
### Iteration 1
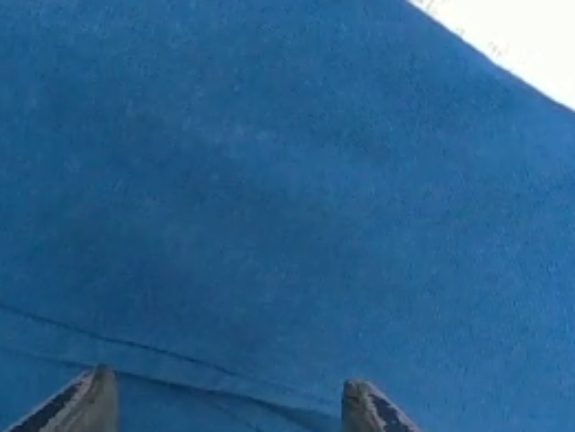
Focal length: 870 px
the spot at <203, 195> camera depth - 20.8 cm.
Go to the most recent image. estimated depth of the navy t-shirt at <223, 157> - 20.8 cm.
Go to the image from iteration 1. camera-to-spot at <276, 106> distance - 21.0 cm.

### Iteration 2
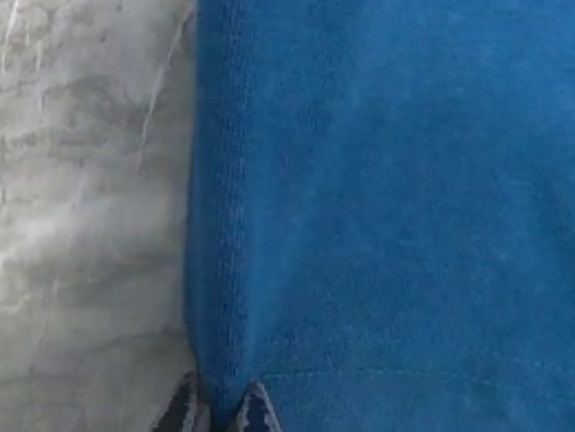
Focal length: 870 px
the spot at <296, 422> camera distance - 16.5 cm.
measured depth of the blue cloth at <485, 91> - 16.2 cm.
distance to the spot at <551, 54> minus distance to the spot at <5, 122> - 3.9 cm.
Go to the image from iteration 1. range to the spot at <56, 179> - 19.2 cm.
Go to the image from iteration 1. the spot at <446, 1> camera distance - 22.8 cm.
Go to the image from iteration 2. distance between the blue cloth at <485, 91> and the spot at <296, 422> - 7.2 cm.
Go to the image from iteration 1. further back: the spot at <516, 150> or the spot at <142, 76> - The spot at <516, 150>.
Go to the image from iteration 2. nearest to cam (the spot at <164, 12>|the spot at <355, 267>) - The spot at <164, 12>.
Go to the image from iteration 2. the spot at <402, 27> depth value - 15.1 cm.
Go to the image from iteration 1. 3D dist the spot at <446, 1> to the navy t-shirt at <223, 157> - 7.2 cm.
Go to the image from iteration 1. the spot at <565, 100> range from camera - 25.1 cm.
